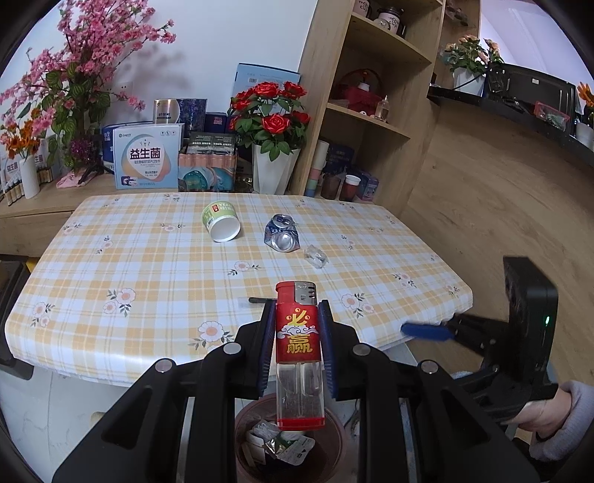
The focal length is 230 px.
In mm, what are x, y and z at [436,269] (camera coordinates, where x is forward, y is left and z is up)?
(623, -447, -72)

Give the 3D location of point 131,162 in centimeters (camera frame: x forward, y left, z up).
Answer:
(62.2, 58.6, 30.2)

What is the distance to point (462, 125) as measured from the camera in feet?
2.096

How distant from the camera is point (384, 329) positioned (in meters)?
0.393

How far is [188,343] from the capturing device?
0.942 feet

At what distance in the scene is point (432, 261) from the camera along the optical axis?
66.5cm

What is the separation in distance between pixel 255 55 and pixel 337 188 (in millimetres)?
724

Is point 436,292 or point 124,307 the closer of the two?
point 124,307

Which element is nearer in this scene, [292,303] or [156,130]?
[292,303]

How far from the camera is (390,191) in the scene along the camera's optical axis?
37.25 inches

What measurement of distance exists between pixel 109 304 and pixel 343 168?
3.646 feet

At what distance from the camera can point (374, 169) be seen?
102.2 centimetres

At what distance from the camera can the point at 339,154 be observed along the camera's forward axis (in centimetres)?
105.4

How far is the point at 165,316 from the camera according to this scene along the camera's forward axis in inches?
12.16

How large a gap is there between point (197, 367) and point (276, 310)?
5.6cm

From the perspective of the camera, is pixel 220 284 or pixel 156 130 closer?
pixel 220 284

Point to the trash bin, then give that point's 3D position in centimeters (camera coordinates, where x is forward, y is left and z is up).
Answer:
[336,427], at (40.7, -9.6, -42.4)

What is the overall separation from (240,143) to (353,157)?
0.671m
